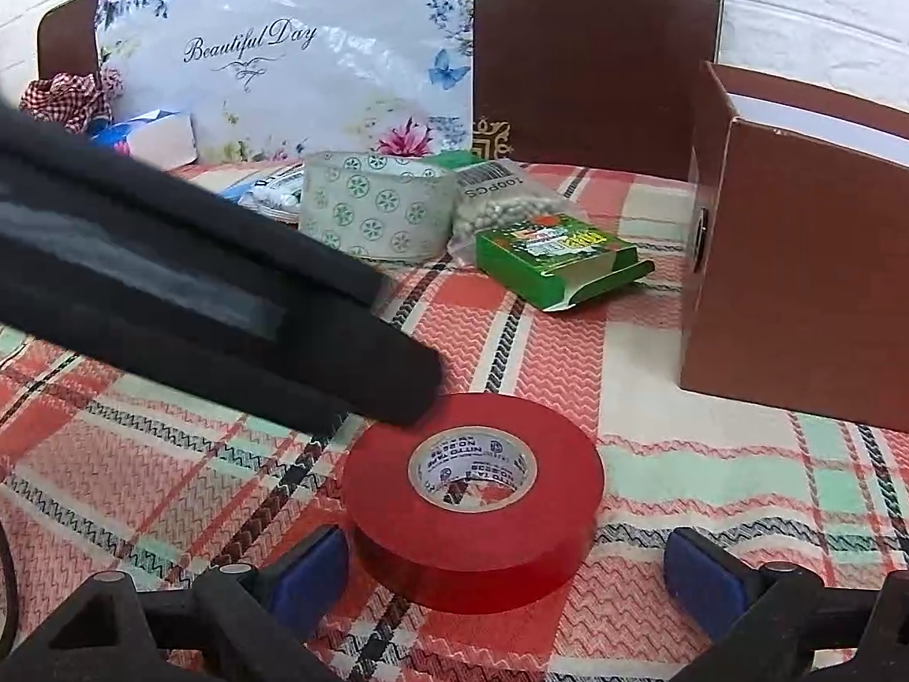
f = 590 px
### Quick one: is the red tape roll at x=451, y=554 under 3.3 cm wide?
no

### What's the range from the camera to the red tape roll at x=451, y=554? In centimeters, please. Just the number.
12.7

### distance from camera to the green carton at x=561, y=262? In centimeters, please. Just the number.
26.4

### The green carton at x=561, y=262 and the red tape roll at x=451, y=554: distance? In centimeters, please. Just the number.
17.1

